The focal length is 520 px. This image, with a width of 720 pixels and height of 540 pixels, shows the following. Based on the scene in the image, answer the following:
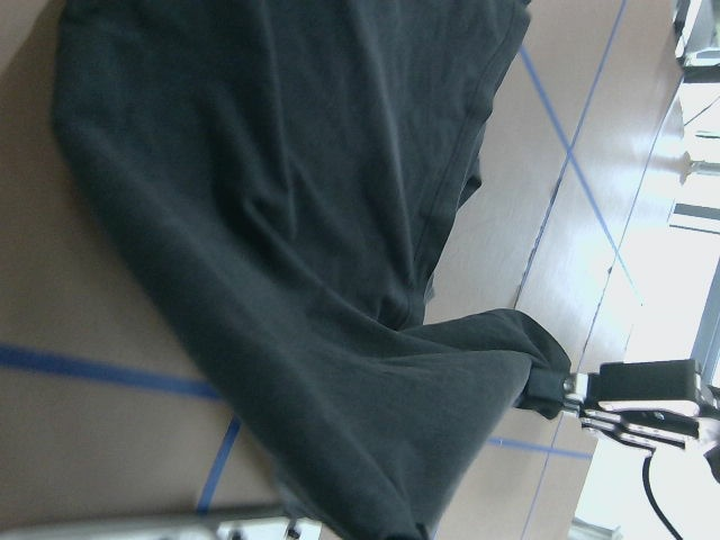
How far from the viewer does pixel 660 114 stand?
104.0 centimetres

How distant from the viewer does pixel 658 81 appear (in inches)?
38.09

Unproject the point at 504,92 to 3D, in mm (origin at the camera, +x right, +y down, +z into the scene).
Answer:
(147, -185, 536)

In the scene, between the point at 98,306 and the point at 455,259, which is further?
the point at 455,259

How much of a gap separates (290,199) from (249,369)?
0.365 ft

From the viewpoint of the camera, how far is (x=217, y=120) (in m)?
0.280

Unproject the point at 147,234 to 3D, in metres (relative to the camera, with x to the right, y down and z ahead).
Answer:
(-0.101, -0.018, 0.248)

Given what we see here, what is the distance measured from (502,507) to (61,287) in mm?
800

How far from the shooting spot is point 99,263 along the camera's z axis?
0.260m

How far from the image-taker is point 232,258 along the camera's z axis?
29.9cm

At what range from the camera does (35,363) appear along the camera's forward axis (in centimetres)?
24.8

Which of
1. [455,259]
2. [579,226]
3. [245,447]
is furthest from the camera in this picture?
[579,226]

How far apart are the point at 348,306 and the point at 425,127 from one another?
162 mm

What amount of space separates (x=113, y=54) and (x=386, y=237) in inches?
8.85

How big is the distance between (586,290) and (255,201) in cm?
78.5

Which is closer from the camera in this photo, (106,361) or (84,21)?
(84,21)

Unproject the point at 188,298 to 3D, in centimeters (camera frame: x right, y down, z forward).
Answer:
(-8.5, 1.3, 25.9)

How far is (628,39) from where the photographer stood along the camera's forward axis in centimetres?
78.9

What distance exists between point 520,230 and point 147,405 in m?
0.491

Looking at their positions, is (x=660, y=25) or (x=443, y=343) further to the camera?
(x=660, y=25)

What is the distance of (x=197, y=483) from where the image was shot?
0.344m

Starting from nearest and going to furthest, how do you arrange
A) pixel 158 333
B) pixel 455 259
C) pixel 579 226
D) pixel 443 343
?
pixel 158 333
pixel 443 343
pixel 455 259
pixel 579 226

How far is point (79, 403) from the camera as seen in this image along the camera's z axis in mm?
269
